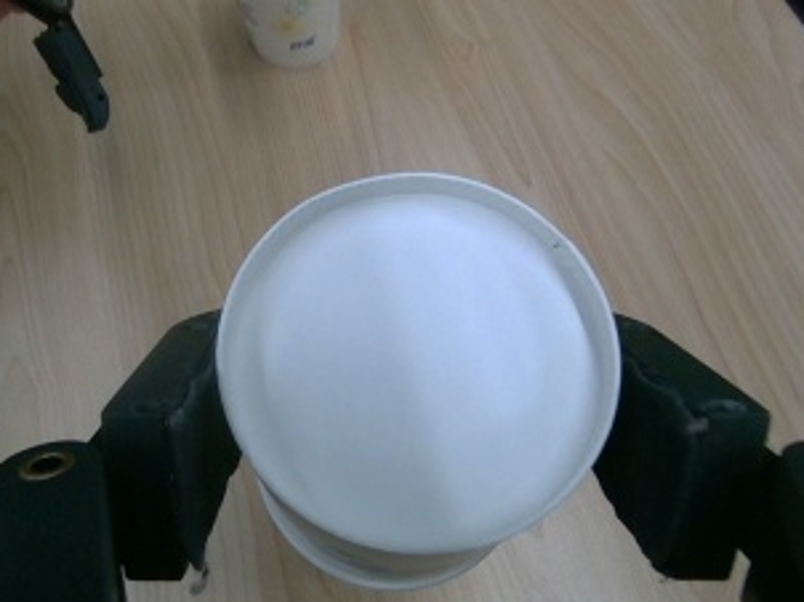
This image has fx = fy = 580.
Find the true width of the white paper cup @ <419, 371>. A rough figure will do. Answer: Roughly 0.05 metres.
